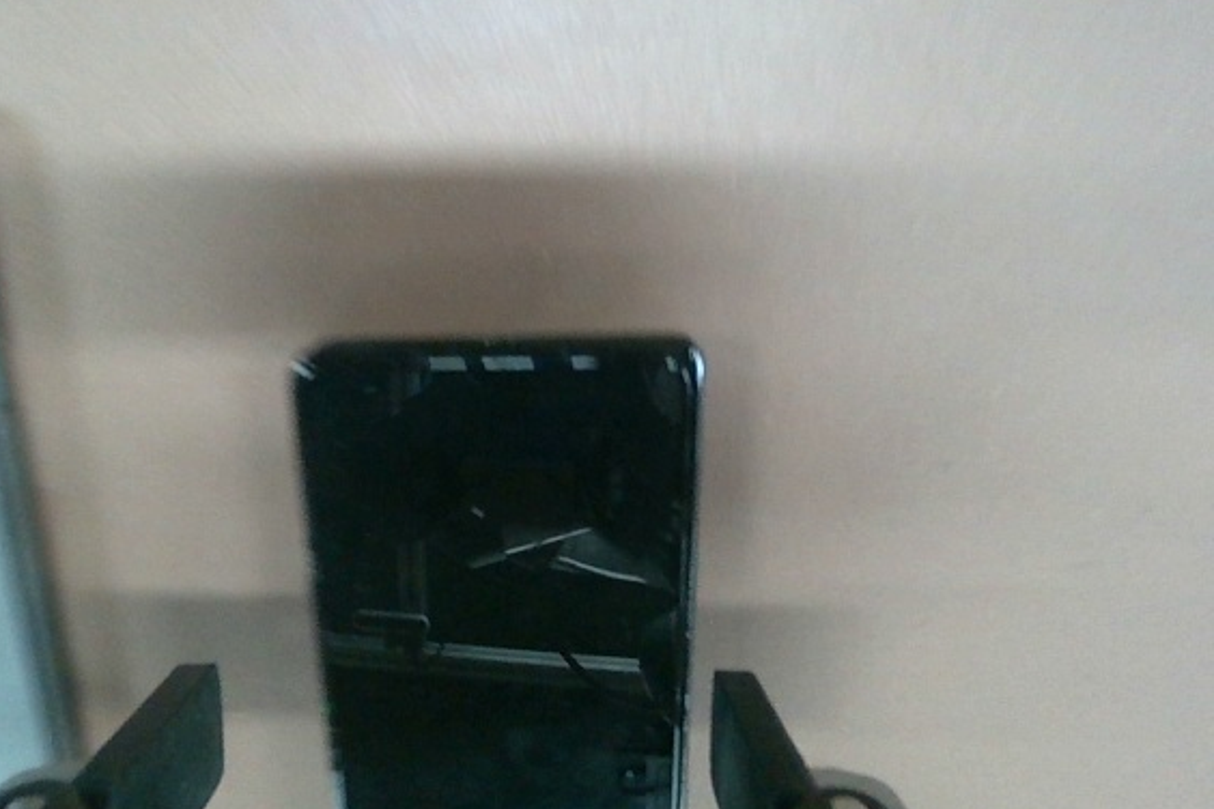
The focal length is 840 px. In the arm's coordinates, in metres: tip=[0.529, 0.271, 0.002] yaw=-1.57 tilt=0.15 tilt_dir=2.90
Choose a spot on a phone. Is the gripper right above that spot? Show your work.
Phone: pixel (493, 577)
Where the gripper would land: (475, 689)
Offset right in the picture ≈ 0.005 m
Offset up in the picture ≈ 0.029 m
Picture right, in the arm's axes = (cos(yaw), sin(yaw)) = (cos(-1.57), sin(-1.57)) = (0.001, -1.000)
Picture up, in the arm's axes = (-sin(yaw), cos(yaw)) = (1.000, 0.001)
Move = offset right × picture right + offset up × picture up = 0.005 × (0.001, -1.000) + 0.029 × (1.000, 0.001) = (0.029, -0.005) m
Goal = tip + move = (0.529, 0.271) + (0.029, -0.005) = (0.558, 0.266) m
Distance to move = √(0.029² + (-0.005)²) = 0.029 m
Lined up (within 0.02 m)? 0.029 ≥ 0.02, so no
